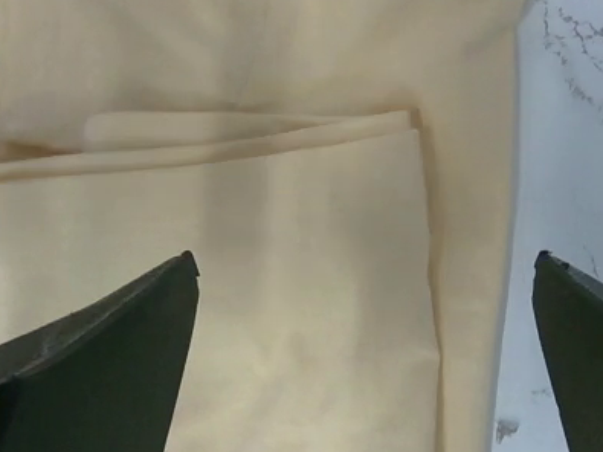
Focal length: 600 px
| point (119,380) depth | 11.0 cm |
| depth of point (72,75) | 27.2 cm |
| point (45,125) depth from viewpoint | 27.7 cm |
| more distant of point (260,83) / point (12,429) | point (260,83) |
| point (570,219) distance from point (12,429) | 17.6 cm |
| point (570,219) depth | 19.8 cm |
